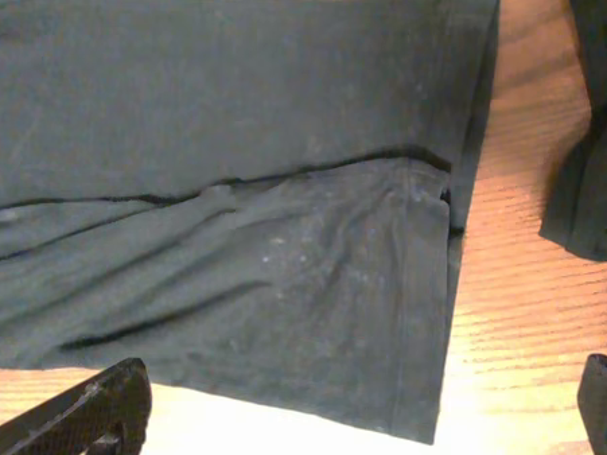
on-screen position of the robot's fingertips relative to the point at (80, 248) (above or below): below
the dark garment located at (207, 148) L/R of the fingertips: left
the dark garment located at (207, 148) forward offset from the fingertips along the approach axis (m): 0.193
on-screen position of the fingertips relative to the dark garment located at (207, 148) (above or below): below
